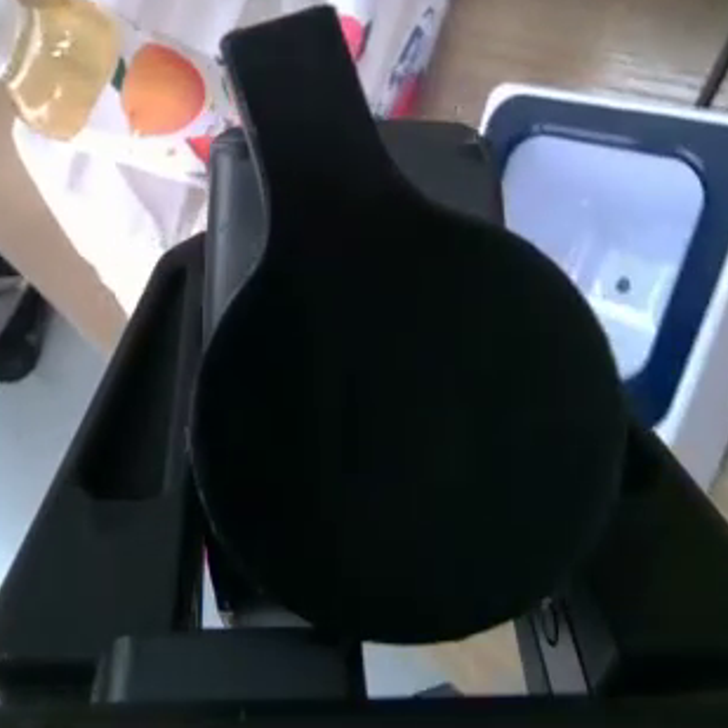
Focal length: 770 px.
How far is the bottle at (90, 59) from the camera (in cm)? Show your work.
Physical size ≈ 6.0 cm
Edge pixels: (53, 137), (113, 14)
Size in pixels = √((113 − 53)² + (137 − 14)²) = 137 px
Distance = focal length × physical size ÷ size in pixels = 770 × 6.0 ÷ 137 = 33.7 cm
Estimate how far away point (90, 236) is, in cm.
42.9
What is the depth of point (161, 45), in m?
0.35
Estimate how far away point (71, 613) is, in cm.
7.1
